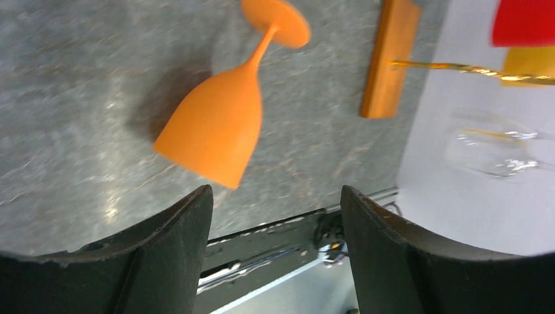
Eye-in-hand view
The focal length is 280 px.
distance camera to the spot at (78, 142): 0.225 meters
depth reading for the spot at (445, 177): 0.753 meters
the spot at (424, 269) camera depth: 0.064 meters
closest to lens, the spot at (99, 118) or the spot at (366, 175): the spot at (99, 118)
